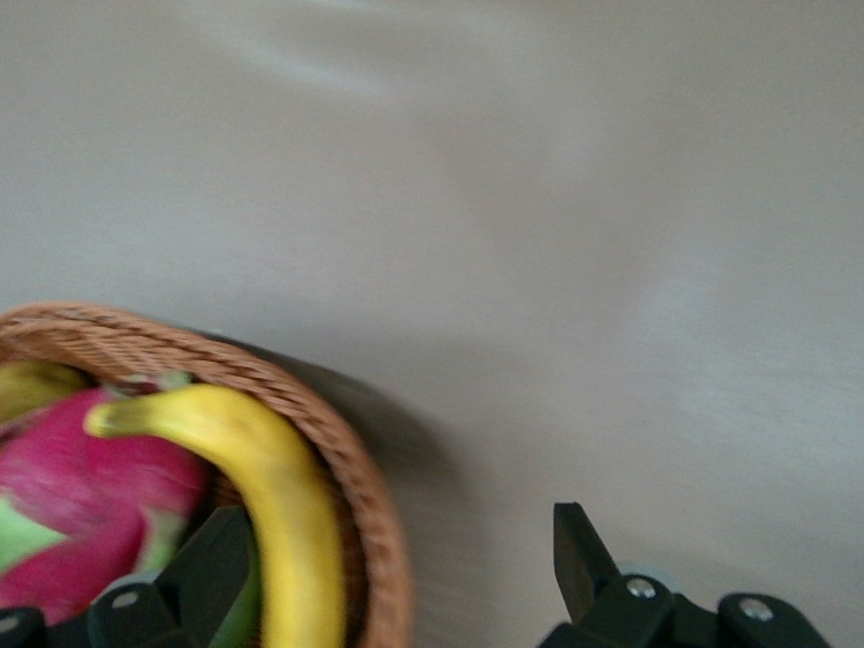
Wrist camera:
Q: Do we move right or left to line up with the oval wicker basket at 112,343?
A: left
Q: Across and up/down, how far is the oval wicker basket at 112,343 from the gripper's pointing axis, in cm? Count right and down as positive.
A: (-17.7, -3.3)
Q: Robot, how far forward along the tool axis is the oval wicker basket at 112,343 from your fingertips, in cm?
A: 14.7
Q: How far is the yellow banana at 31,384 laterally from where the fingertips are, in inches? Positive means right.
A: -8.9
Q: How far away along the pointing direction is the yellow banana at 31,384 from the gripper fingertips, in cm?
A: 14.7
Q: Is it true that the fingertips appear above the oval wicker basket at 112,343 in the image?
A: no
